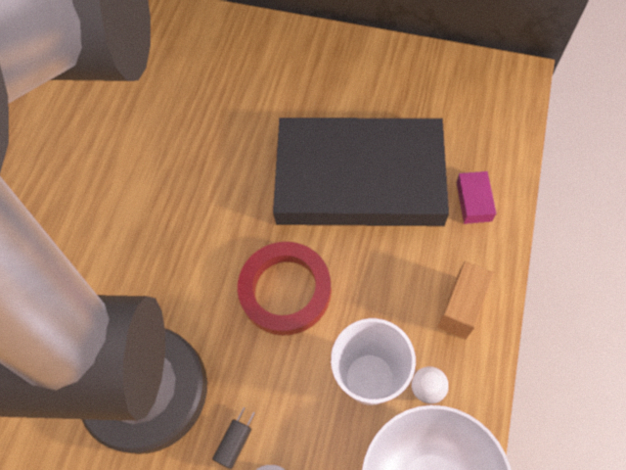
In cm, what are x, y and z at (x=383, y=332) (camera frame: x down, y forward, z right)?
(10.4, 63.2, 7.5)

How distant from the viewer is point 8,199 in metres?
0.348

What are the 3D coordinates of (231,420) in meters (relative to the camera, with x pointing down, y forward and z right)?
(0.211, 0.686, -0.093)

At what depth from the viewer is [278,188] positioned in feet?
2.490

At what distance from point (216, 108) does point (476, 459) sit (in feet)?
1.880

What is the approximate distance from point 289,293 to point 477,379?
0.248m

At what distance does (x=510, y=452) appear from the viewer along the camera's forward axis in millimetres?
1265

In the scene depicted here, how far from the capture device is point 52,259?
1.304ft

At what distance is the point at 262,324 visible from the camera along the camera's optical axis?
704 mm

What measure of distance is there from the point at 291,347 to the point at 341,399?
0.085m

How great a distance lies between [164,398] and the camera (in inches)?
25.42

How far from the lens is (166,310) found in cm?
74.3

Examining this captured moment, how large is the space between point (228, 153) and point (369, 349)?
1.105 feet

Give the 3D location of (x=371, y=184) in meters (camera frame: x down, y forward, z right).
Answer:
(-0.064, 0.754, 0.074)

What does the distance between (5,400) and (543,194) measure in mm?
1338

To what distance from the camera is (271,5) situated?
36.80 inches

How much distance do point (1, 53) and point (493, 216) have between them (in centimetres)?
58.3

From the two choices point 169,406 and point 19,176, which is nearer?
point 169,406

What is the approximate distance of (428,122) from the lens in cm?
78.6
